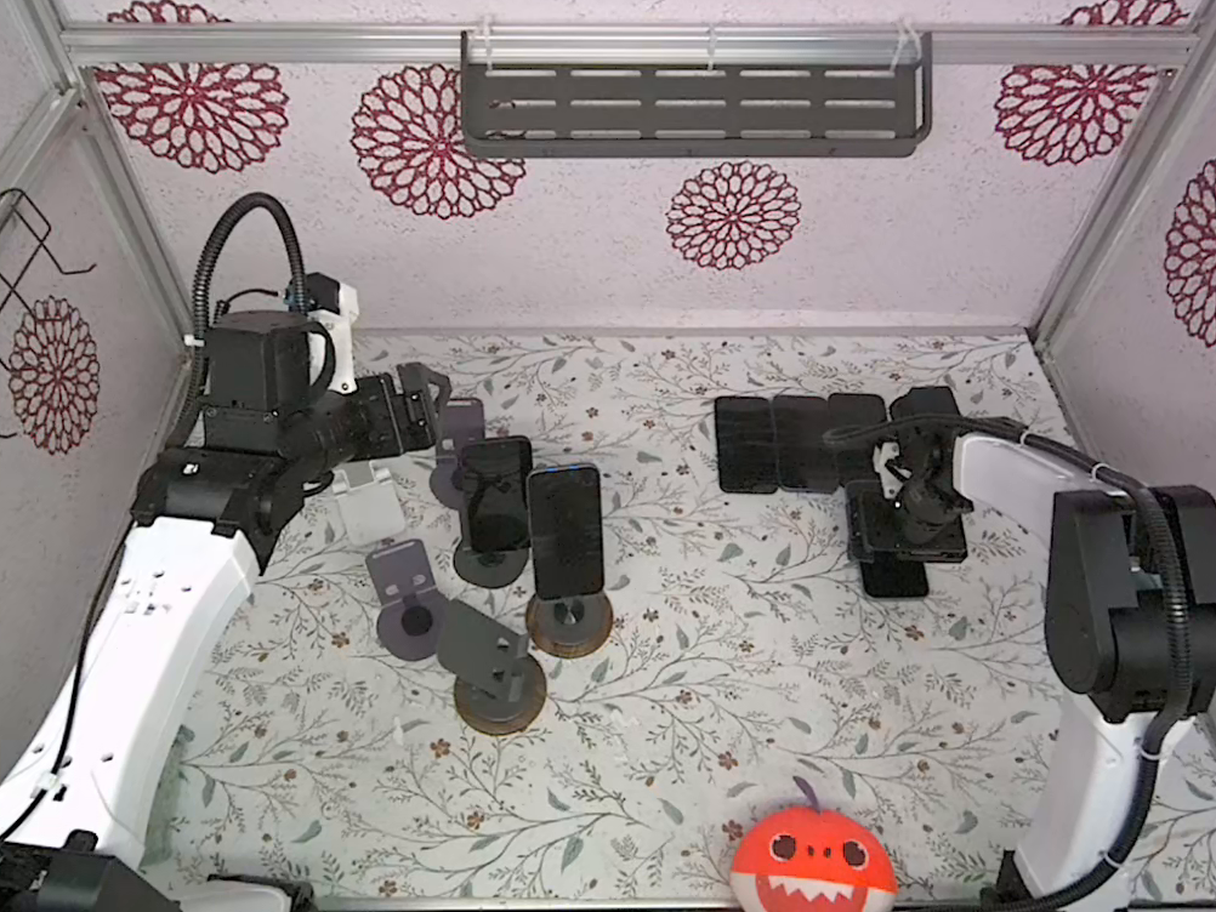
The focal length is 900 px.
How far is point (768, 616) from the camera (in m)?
0.974
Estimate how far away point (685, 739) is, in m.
0.889
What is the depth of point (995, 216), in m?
1.149
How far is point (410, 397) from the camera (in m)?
0.695
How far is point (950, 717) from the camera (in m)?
0.903
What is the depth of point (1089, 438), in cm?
119.2
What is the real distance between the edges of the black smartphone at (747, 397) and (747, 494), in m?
0.142
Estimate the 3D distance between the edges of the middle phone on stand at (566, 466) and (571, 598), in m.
0.143
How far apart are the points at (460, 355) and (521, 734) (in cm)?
53.0
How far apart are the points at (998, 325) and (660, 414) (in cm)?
52.1
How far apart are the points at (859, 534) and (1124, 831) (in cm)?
38.6
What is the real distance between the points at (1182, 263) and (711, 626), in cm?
67.3
